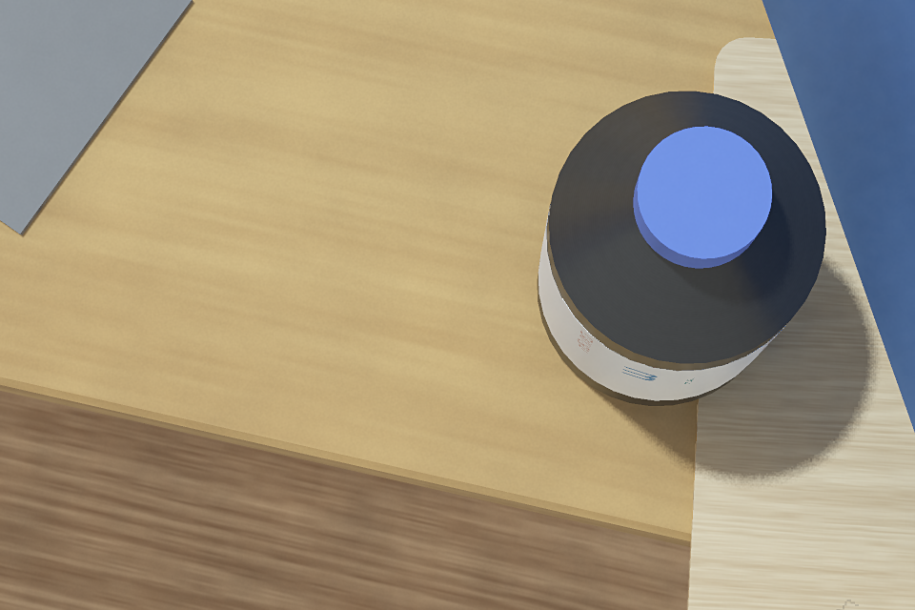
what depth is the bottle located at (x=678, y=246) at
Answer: 20.9 inches.
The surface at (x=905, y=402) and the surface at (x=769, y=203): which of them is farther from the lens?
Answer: The surface at (x=905, y=402).
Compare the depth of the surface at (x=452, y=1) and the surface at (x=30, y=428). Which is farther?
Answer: The surface at (x=30, y=428).
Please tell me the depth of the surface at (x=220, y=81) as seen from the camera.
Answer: 26.7 inches.
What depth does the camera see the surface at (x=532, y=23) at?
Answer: 26.8 inches.
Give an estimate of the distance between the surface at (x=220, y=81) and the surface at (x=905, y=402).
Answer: 8.3 inches.
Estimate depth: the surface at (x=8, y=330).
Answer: 26.3 inches.
